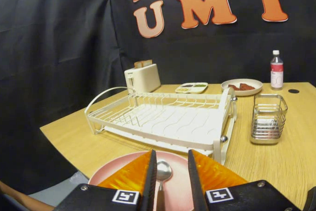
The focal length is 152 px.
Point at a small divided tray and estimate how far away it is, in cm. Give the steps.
Pixel: (191, 88)
Edges: (176, 88), (207, 88)
Size in pixels = 207 - 176 = 31 px
True size ≈ 15.1 cm
Distance from the camera = focal length * true size / size in pixels = 152 * 15.1 / 31 = 74.0 cm
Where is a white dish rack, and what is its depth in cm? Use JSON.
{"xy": [165, 118], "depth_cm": 44.8}
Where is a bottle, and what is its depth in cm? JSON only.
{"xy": [276, 69], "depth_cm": 51.4}
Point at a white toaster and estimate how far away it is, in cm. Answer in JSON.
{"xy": [142, 77], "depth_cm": 72.8}
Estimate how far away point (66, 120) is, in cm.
56.9
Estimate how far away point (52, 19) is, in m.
0.712
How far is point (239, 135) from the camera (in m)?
0.307
